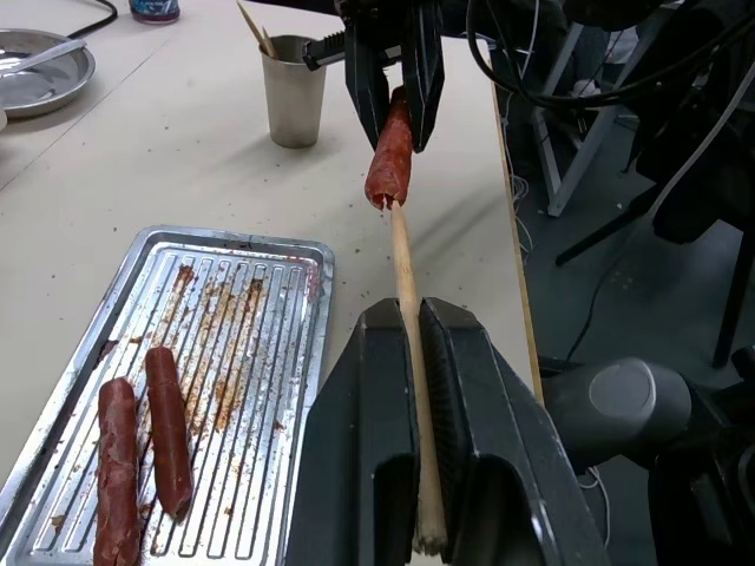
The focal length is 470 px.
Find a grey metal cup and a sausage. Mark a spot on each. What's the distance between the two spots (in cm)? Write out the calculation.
Grey metal cup: pixel (295, 89), depth ≈ 40.0 cm
Sausage: pixel (116, 543), depth ≈ 19.8 cm
Offset in the image plane ≈ 28.4 cm
Depth offset = 40.0 - 19.8 = 20.2 cm
Total distance = sqrt(offset in the image plane^2 + depth offset^2) = sqrt(28.4^2 + 20.2^2) = 34.9 cm
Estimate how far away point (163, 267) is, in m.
0.32
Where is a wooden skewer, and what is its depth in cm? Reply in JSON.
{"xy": [431, 539], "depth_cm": 6.4}
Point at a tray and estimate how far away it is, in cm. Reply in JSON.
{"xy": [237, 303], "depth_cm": 31.0}
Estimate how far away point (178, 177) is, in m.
0.40
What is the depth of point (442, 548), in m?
0.07
